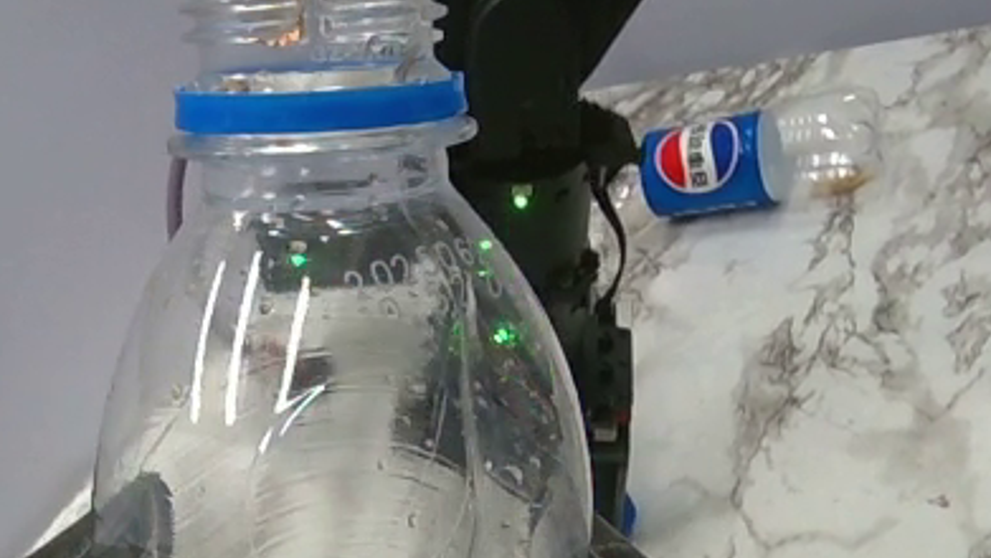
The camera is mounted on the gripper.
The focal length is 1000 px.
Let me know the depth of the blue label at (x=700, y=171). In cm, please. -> 62
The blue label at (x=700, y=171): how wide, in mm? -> 72
